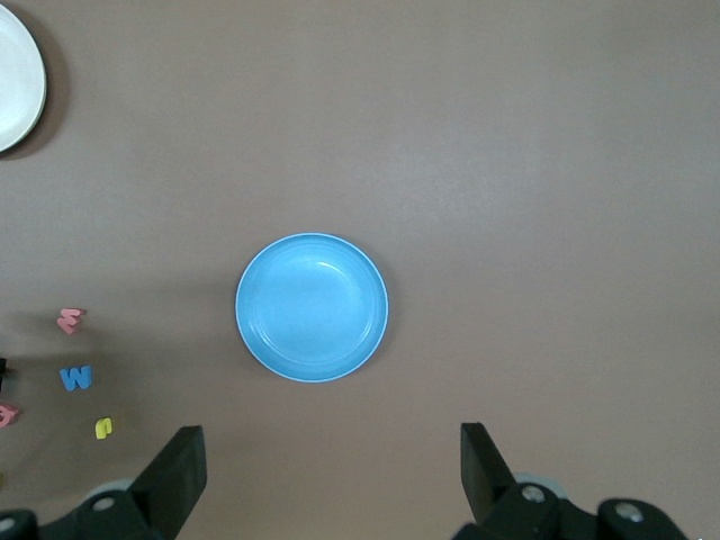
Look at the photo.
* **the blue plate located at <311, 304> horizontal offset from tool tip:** Left 5.4 cm.
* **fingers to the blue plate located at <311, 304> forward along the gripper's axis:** 41.9 cm.
